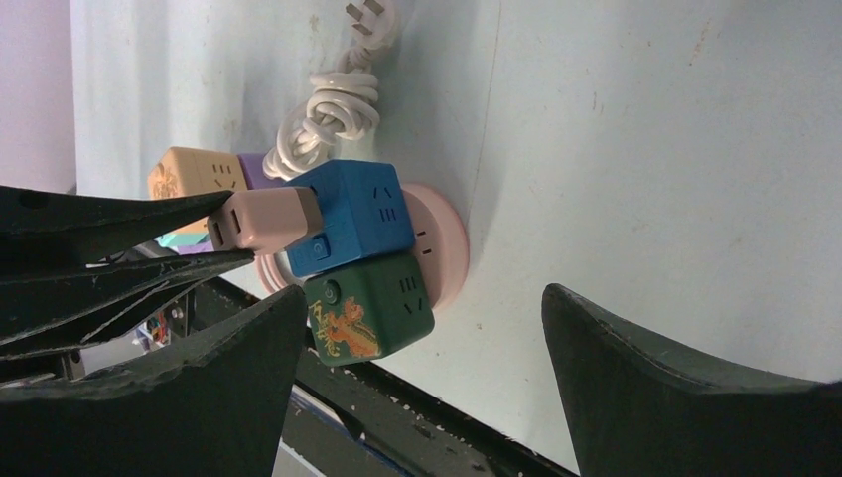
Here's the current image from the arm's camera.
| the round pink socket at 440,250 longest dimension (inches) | 3 |
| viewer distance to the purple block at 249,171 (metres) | 0.38 |
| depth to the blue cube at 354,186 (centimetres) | 25 |
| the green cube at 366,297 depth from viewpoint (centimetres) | 24 |
